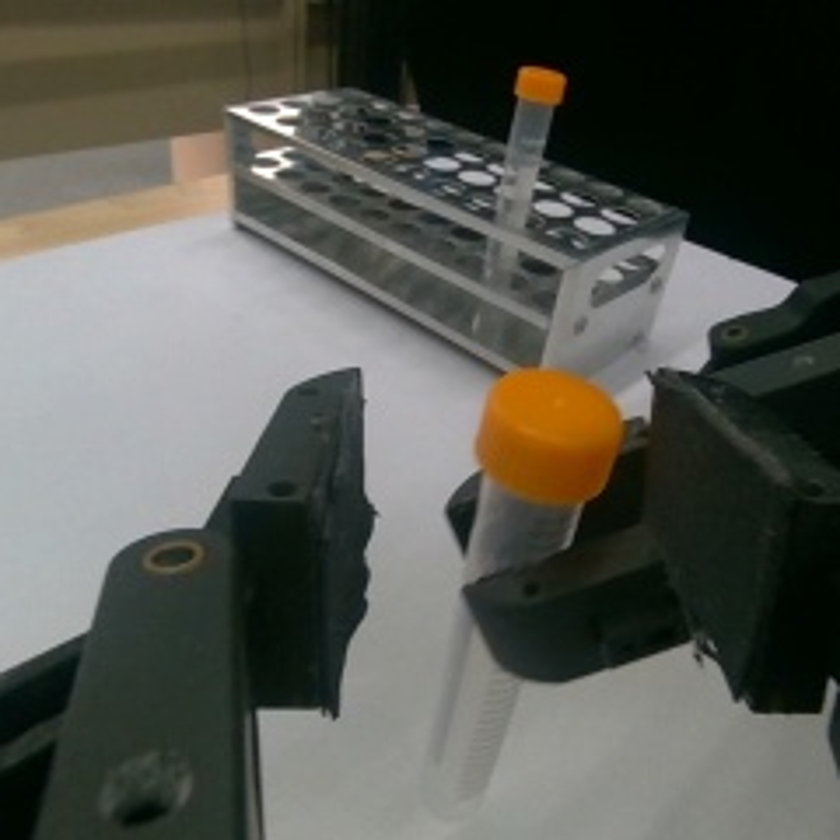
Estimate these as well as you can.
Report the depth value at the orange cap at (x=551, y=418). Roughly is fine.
roughly 0.12 m

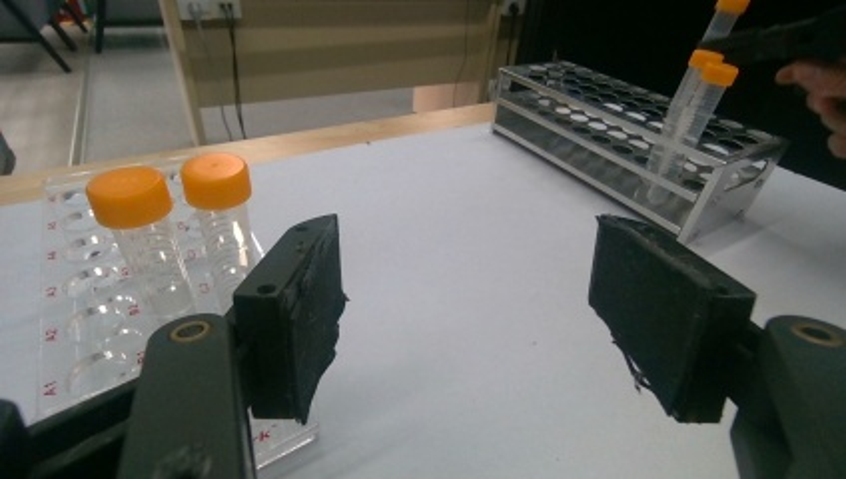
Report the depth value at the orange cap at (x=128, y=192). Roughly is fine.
roughly 0.13 m

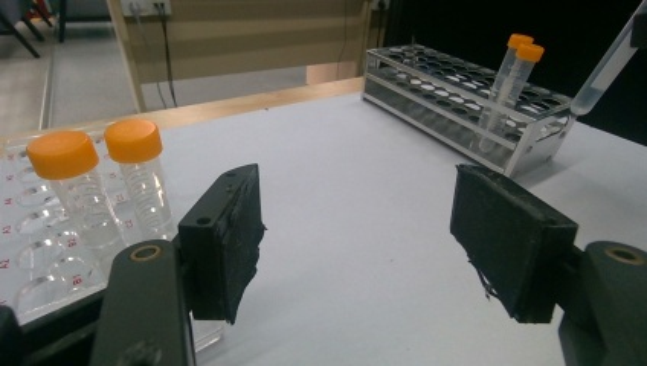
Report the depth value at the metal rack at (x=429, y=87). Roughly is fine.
roughly 0.43 m

